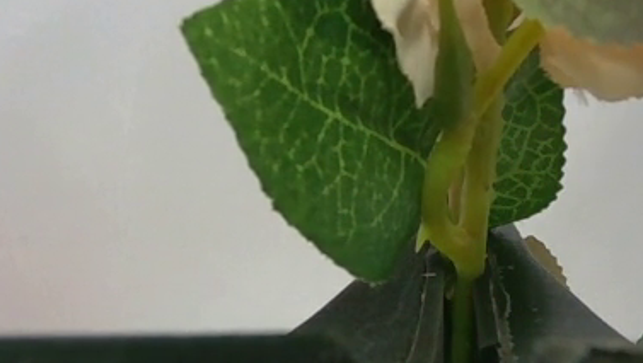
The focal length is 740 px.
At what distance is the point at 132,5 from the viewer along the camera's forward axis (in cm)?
55.0

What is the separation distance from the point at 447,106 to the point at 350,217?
0.76 inches

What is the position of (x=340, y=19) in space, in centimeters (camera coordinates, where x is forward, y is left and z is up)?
(8.4, -0.2, 1.9)

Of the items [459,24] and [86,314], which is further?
[86,314]

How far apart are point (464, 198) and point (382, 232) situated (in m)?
0.01

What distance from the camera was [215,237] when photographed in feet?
2.18

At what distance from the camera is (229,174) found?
62.3 cm

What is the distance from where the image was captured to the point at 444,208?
0.334 feet

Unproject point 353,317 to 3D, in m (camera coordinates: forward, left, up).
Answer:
(0.087, -0.004, -0.016)

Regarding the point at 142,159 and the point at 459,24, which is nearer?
the point at 459,24

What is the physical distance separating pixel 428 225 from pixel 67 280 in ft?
2.16

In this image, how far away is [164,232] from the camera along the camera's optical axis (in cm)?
66.7

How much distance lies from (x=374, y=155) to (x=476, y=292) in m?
0.02

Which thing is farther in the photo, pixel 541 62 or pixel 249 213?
pixel 249 213

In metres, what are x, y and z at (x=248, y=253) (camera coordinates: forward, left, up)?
(0.669, 0.059, -0.061)

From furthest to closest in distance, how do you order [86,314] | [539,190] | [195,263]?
[86,314]
[195,263]
[539,190]

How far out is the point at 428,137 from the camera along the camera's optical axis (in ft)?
0.32

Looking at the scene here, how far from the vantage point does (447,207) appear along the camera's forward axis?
0.334 feet

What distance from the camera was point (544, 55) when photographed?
91 mm

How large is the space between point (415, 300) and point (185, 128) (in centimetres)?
52.8

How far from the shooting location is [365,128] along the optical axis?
9.0 cm

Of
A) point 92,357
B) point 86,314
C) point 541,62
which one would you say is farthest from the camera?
point 86,314

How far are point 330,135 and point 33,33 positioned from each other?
1.768 ft
